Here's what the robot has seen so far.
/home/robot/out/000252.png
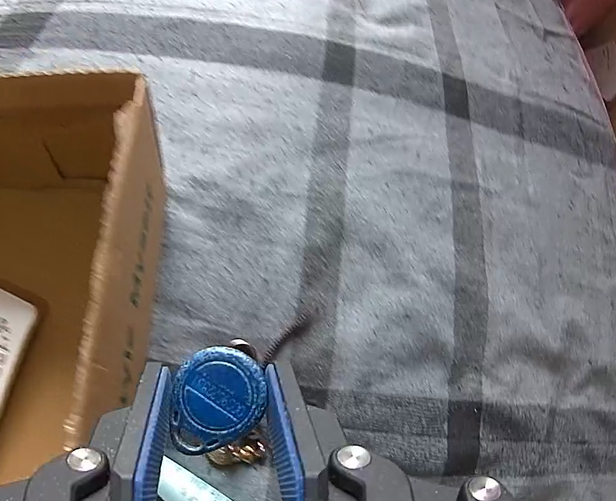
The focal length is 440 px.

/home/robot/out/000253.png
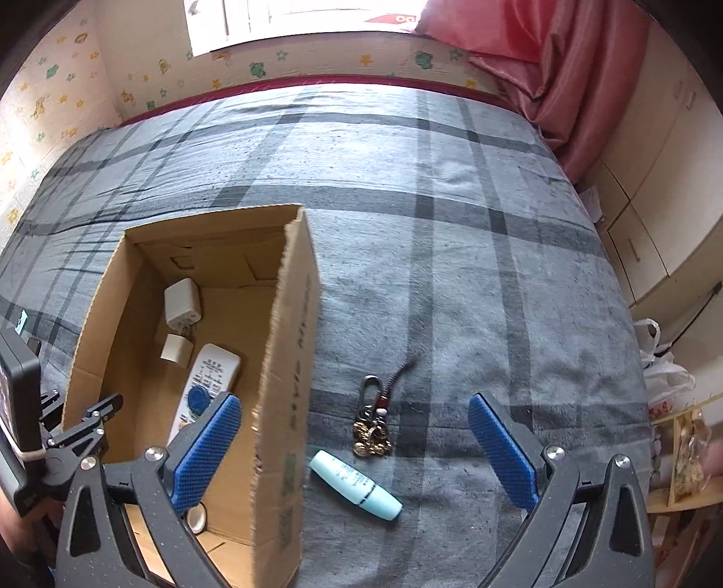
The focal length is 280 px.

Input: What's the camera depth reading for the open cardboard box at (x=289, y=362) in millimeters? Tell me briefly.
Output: Looks like 183 millimetres.
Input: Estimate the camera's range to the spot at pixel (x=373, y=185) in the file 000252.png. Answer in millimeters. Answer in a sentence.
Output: The spot at pixel (x=373, y=185) in the file 000252.png sits about 332 millimetres away.
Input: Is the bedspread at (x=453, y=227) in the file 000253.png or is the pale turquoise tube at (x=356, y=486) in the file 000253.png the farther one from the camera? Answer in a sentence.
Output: The bedspread is further.
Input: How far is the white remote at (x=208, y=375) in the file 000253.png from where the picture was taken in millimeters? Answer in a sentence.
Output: The white remote at (x=208, y=375) in the file 000253.png sits about 237 millimetres away.
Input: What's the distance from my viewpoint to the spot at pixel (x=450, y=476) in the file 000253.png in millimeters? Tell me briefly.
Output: Looks like 214 millimetres.
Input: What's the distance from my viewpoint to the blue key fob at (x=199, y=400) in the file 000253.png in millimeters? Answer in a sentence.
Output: The depth is 221 millimetres.
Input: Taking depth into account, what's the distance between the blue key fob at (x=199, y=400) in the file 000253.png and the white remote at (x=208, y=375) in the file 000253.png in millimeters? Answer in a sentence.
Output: It comes to 27 millimetres.
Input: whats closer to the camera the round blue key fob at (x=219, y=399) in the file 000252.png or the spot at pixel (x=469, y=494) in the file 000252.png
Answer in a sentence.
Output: The nearer one is the spot at pixel (x=469, y=494) in the file 000252.png.
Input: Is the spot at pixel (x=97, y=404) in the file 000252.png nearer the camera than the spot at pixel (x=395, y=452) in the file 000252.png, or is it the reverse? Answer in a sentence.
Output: The spot at pixel (x=97, y=404) in the file 000252.png is closest.
